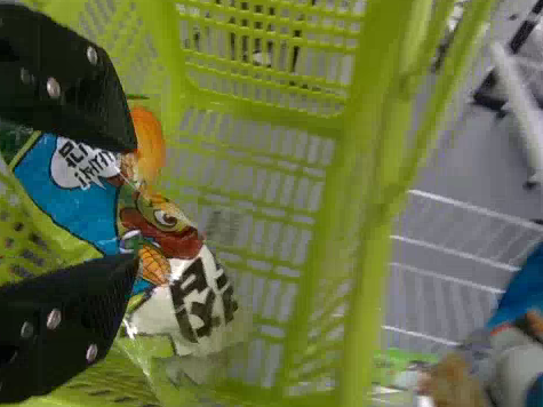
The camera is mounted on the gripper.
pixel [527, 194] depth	189.3 cm.
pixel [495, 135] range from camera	208.5 cm.
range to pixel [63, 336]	13.4 cm.
